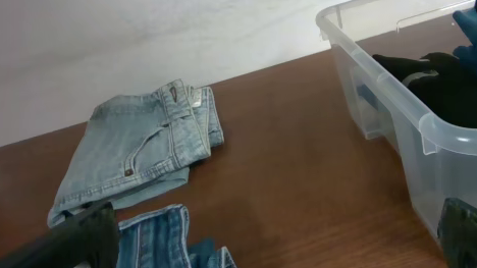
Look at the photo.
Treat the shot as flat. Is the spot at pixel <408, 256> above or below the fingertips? below
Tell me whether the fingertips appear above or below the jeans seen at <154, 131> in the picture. below
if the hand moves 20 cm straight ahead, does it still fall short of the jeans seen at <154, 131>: yes
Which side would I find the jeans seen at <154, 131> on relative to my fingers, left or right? left
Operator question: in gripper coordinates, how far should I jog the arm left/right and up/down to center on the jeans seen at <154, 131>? 18.1 cm to the left; 17.5 cm down
